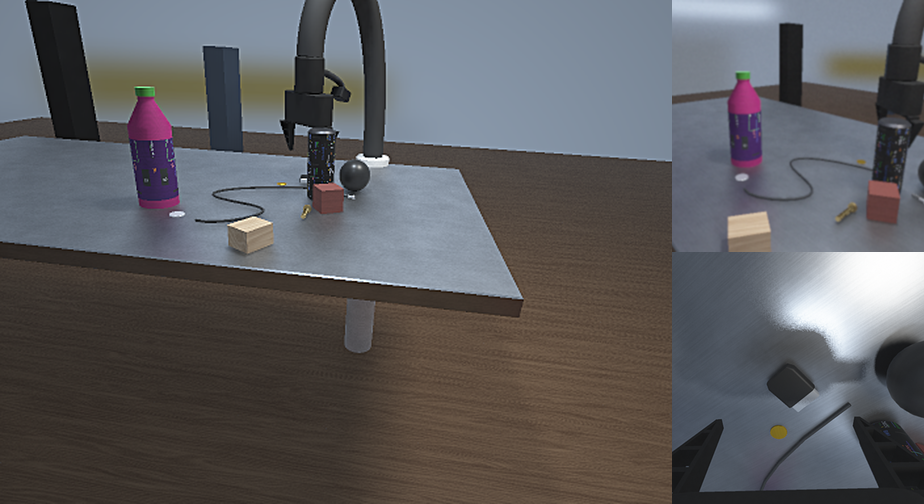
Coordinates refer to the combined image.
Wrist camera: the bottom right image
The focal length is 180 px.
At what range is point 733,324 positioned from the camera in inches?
6.47

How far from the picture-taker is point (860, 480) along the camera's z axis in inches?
10.39

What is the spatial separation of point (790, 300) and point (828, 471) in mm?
227

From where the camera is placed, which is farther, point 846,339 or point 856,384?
point 856,384

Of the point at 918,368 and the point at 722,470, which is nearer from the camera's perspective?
the point at 918,368

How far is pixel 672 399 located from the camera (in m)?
0.20

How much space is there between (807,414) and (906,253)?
0.17 metres

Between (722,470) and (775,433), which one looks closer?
(775,433)

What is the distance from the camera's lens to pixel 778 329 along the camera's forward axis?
0.17m

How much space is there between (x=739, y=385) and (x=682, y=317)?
84mm

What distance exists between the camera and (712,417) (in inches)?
8.24

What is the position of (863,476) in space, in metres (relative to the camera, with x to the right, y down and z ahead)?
(0.093, 0.139, 0.260)

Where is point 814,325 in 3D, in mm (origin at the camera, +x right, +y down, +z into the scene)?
(15, -49, 168)

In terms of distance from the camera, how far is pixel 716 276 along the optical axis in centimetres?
14.8

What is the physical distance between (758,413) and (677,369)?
0.322 ft

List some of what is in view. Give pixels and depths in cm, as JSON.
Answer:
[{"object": "coin", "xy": [778, 431], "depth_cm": 21.9}, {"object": "plug", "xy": [792, 387], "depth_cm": 18.3}]

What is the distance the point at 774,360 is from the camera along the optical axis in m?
0.18

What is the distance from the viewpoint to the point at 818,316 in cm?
16.4
